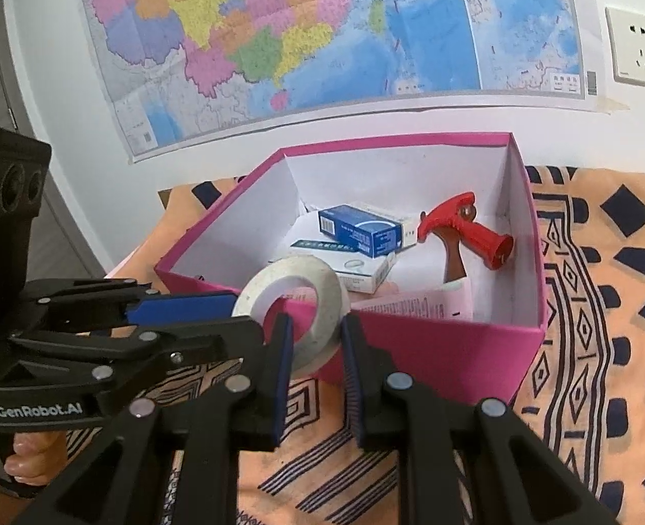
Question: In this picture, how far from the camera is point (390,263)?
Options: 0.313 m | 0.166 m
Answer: 0.313 m

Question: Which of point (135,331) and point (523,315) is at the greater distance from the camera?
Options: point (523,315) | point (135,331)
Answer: point (523,315)

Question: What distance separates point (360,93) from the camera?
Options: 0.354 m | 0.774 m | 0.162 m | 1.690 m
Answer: 0.354 m

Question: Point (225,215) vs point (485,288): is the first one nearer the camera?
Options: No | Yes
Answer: No

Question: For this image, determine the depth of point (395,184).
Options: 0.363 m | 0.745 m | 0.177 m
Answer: 0.363 m

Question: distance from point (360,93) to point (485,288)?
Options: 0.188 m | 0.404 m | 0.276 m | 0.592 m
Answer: 0.276 m

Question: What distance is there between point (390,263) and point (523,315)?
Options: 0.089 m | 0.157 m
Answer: 0.157 m

